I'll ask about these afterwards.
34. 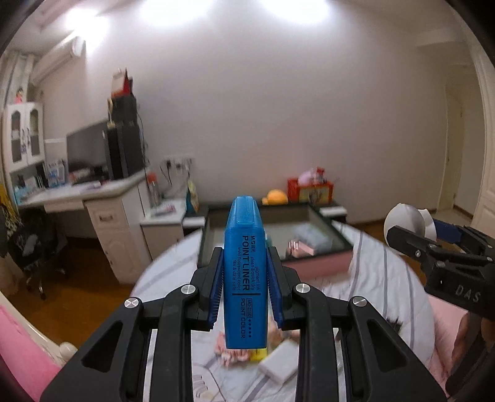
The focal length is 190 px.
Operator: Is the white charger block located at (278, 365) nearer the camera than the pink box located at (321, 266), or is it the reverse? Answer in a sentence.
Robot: That's the white charger block.
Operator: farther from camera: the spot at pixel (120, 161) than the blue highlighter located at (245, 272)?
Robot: yes
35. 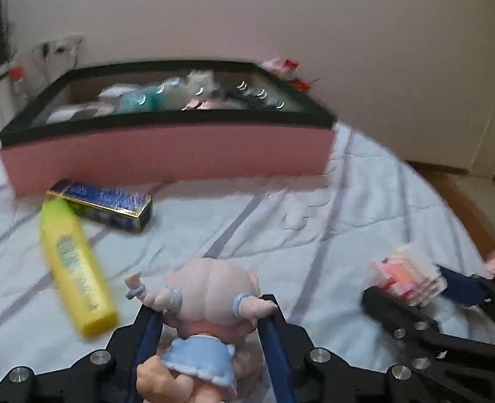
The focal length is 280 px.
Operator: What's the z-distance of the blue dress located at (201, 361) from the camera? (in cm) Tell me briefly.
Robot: 7.7 centimeters or so.
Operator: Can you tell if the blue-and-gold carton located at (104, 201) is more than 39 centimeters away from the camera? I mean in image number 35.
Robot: no
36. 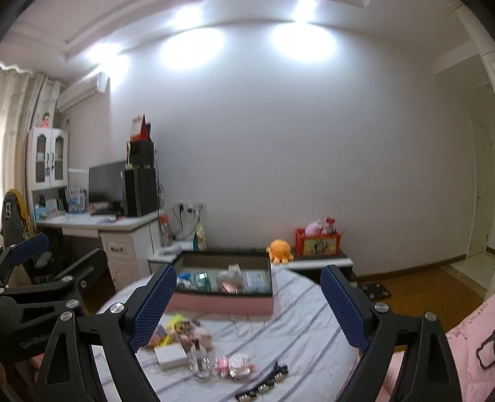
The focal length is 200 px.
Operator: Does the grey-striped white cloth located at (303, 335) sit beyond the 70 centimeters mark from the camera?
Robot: no
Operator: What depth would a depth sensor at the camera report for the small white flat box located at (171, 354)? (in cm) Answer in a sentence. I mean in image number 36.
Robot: I'd estimate 22.8 centimeters.
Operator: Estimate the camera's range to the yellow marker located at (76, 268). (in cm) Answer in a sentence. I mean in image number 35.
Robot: The camera is 12.0 centimeters from the yellow marker located at (76, 268).
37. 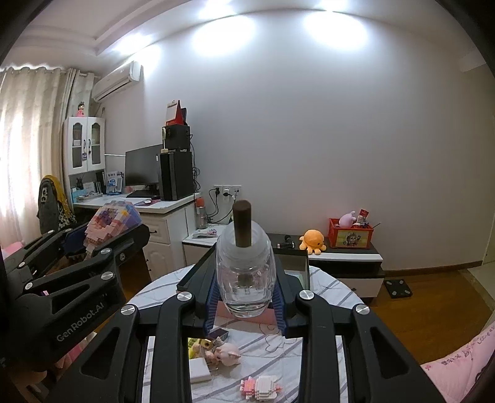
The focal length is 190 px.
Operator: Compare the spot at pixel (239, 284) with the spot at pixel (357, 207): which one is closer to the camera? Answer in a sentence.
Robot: The spot at pixel (239, 284) is nearer.
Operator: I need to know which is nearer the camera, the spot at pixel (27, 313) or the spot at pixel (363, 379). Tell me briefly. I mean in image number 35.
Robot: Closer: the spot at pixel (363, 379)
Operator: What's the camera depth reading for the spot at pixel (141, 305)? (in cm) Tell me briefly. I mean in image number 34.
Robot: Approximately 6.1 centimeters.
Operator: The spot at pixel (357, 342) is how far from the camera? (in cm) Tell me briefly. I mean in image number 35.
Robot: Maybe 12.4 centimeters.
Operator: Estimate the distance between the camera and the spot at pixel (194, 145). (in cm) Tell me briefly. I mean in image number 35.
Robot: 20.3 centimeters.
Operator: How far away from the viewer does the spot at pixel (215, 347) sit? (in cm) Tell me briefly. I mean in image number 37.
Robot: 23.7 centimeters or so.
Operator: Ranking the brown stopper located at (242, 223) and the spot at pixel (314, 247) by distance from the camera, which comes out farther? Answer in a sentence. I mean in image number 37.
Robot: The farther one is the spot at pixel (314, 247).
